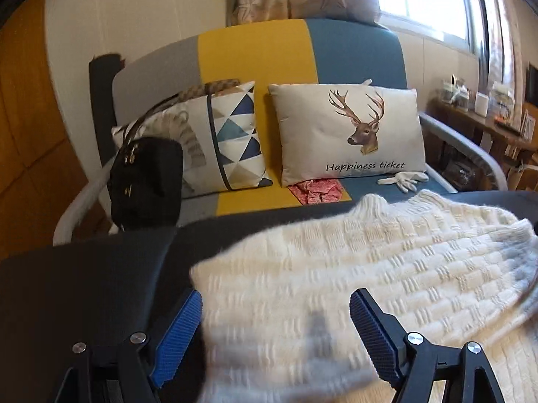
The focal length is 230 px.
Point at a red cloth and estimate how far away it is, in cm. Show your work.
Pixel: (318, 191)
Opposite edges: (292, 194), (343, 189)
Size in pixels = sqrt((343 - 292)**2 + (194 - 189)**2) = 51 px
Physical size ~ 15.1 cm
Depth = focal length * physical size / size in pixels = 230 * 15.1 / 51 = 68.1 cm
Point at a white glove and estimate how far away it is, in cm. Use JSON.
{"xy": [404, 178], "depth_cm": 63.2}
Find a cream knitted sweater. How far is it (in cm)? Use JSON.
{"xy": [351, 280], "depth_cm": 16.9}
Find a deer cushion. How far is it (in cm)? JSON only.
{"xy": [347, 128], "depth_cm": 58.1}
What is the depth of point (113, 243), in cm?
29.6
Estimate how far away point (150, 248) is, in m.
0.278
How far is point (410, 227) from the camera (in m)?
0.213
